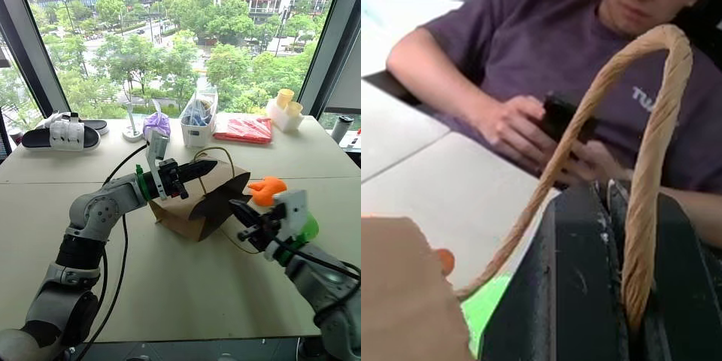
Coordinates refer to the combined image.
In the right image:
how far away is point (x=627, y=327) from the camera in this shot
Report lengths in cm. Roughly is fine. Digits only.
Answer: 7
How far from the camera would you say point (x=487, y=57) is? Report lengths in cm. Roughly is fine. Digits only.
Answer: 104
Please estimate how far point (x=417, y=67) lies from point (x=650, y=172). Report lengths in cm. Roughly is fine. Digits only.
Answer: 97
Relative to point (x=650, y=172), how far back does point (x=417, y=67) sit? Report lengths in cm. Roughly is fine. Digits only.
Answer: 92
